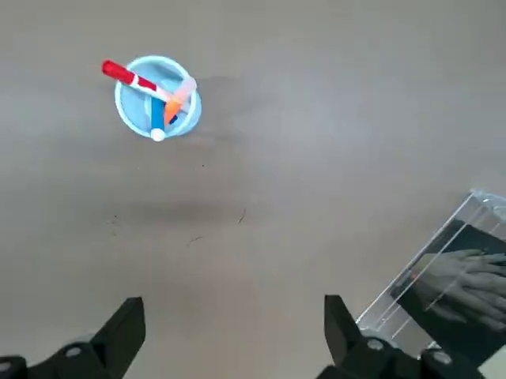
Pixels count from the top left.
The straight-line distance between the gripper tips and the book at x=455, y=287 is 40 cm.
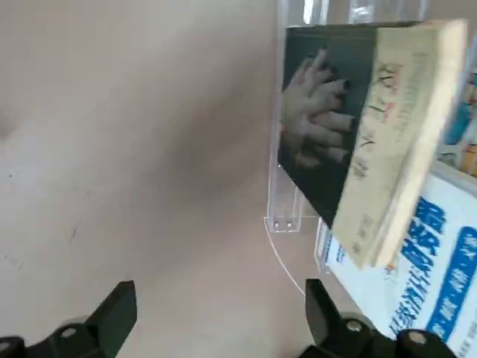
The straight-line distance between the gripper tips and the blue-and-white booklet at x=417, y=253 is 15 cm.
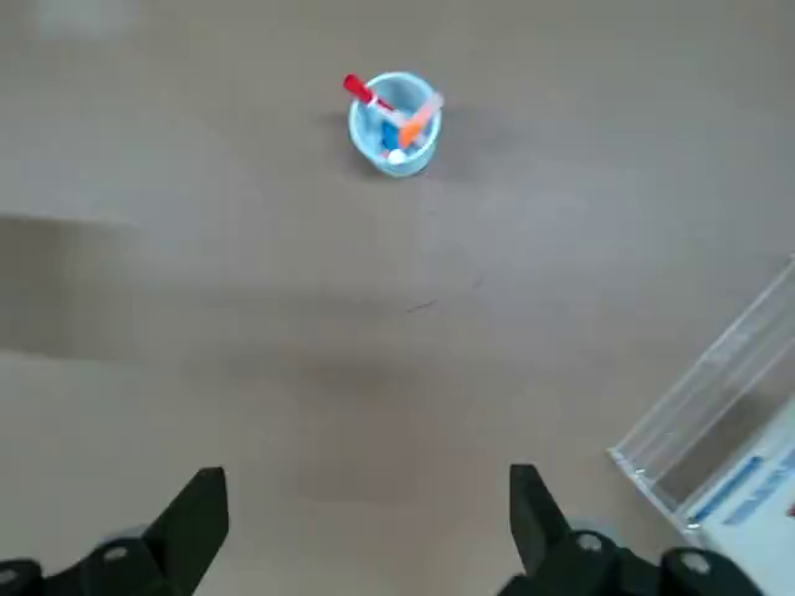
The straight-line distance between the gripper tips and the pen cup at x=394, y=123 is 43 cm.
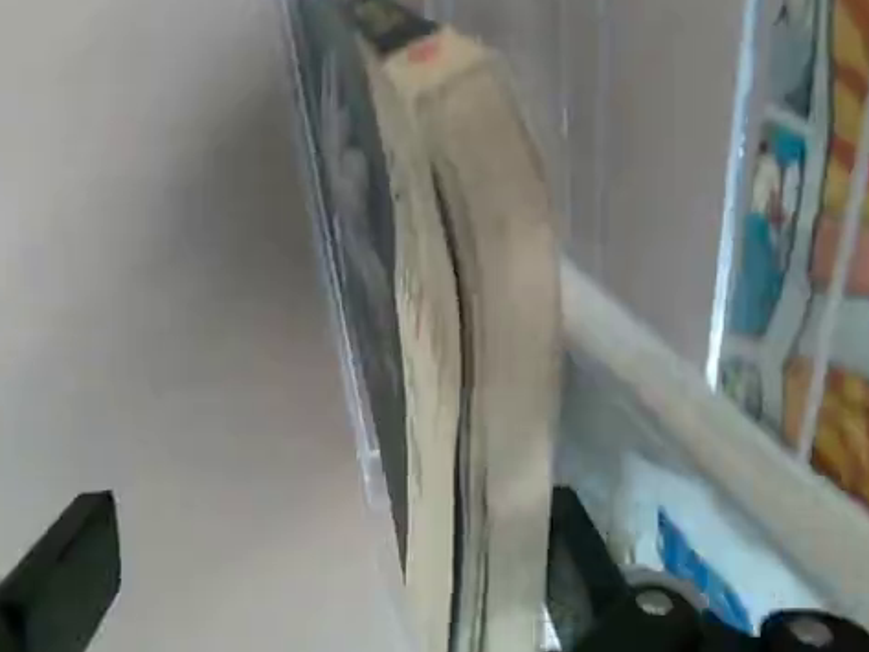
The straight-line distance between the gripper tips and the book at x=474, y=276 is 8 cm.
